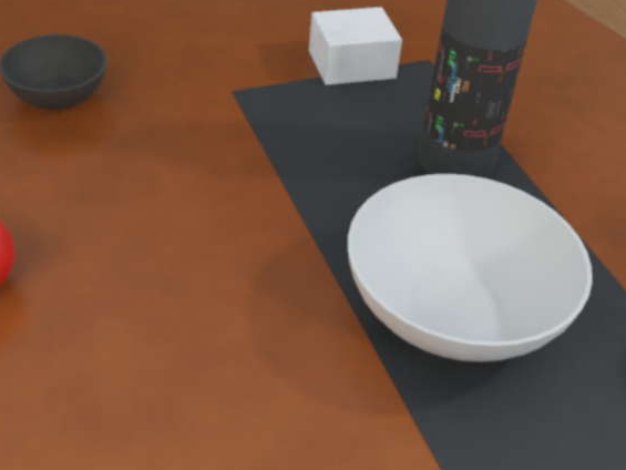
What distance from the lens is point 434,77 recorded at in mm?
853

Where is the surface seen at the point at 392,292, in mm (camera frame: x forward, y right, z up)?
(777, 66, -47)

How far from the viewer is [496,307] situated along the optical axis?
2.548 ft

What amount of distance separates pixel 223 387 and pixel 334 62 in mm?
422

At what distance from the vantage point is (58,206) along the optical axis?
0.836 meters

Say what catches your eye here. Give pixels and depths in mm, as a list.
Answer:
- bowl (53, 70): 976 mm
- box (355, 46): 981 mm

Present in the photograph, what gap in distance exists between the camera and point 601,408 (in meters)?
0.713

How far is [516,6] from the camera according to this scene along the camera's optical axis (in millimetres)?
773

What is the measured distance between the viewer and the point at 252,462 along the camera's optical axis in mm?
657

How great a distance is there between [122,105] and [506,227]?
411mm

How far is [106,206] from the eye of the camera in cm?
84.0

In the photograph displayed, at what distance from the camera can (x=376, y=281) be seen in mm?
771

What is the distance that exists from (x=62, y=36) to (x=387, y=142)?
1.167ft

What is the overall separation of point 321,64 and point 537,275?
361 millimetres

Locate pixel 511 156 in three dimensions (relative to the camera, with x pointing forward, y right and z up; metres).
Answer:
(0.936, 0.199, 0.078)
